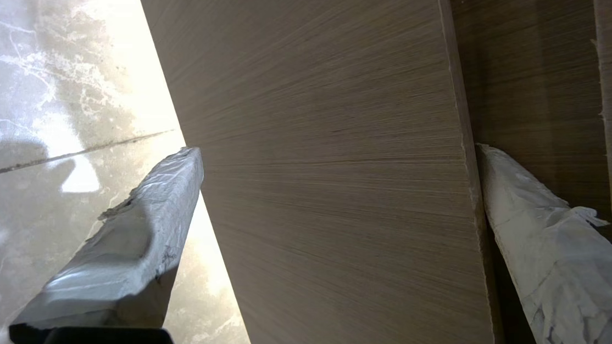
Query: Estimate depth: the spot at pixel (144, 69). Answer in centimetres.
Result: 48.4 centimetres.
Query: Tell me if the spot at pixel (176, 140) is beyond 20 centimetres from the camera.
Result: Yes.
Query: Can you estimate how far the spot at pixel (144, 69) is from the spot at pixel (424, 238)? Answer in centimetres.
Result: 47.3 centimetres.
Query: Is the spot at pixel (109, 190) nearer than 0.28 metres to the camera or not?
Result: No.
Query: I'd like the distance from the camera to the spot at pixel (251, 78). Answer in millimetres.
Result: 184 millimetres.
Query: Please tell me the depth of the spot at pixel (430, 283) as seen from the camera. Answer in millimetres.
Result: 128 millimetres.
